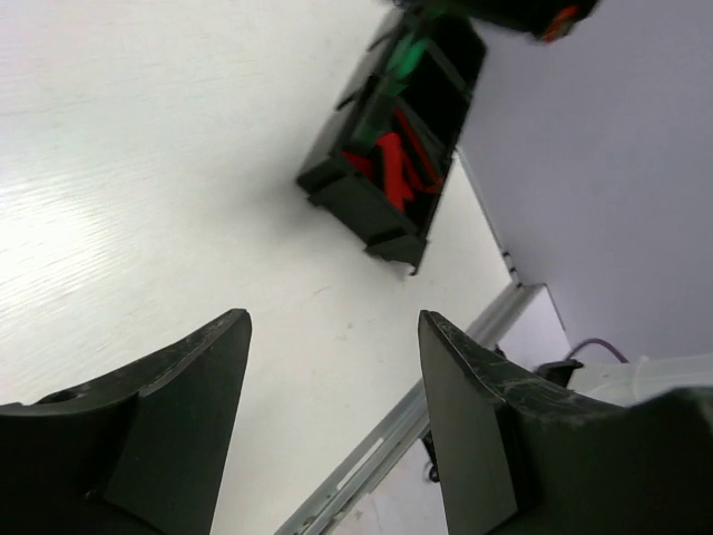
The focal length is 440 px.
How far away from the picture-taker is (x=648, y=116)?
0.551 meters

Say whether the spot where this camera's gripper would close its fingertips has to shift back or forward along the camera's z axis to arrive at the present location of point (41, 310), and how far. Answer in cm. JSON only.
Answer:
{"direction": "forward", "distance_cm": 14.5}

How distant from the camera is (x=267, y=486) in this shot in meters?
0.374

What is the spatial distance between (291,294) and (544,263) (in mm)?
491

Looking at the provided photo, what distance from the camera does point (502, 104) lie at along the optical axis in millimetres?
657

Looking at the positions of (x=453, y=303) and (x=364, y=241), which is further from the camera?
(x=453, y=303)

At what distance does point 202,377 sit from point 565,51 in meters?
0.657

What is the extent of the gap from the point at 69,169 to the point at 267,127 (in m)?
0.189

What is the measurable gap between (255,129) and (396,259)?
8.02 inches

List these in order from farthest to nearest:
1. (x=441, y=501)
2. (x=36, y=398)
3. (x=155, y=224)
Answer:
(x=441, y=501), (x=155, y=224), (x=36, y=398)

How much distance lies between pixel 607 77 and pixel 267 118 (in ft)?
1.458

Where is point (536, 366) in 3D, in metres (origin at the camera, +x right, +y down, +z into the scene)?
(0.297, 0.149, 0.686)

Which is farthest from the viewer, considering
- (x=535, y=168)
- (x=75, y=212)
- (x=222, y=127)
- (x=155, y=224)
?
(x=535, y=168)

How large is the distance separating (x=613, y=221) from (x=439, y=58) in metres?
0.348

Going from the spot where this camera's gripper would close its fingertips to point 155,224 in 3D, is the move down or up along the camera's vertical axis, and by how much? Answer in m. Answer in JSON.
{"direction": "up", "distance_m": 0.055}

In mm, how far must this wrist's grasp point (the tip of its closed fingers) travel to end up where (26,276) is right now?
256

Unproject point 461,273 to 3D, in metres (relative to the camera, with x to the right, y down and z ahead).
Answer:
(0.158, 0.003, 0.610)

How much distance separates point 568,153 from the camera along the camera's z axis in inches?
24.79

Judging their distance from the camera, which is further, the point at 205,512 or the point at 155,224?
the point at 155,224

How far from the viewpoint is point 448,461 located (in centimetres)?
10.7

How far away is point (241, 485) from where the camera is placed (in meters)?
0.360

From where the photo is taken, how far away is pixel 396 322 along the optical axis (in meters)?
0.510

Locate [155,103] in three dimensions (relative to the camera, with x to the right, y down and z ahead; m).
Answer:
(-0.165, -0.145, 0.372)

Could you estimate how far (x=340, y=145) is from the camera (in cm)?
39.3

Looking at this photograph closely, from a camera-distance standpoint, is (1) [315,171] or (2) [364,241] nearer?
(1) [315,171]

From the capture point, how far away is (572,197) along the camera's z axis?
653mm

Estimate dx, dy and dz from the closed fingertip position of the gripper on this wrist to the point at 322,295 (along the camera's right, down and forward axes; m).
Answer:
(-0.021, 0.008, 0.299)
